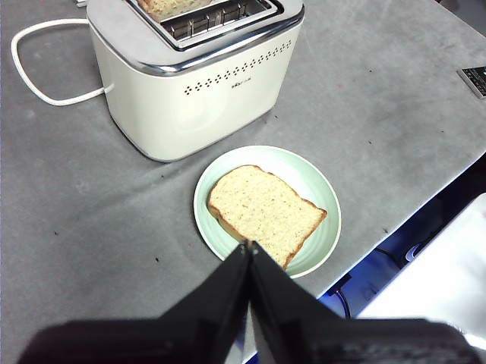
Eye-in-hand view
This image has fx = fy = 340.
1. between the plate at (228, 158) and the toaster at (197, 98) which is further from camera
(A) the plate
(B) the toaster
(A)
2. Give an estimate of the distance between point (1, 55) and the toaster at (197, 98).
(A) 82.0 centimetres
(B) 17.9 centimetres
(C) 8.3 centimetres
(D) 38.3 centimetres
(D)
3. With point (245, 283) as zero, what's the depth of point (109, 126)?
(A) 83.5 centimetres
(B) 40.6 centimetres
(B)
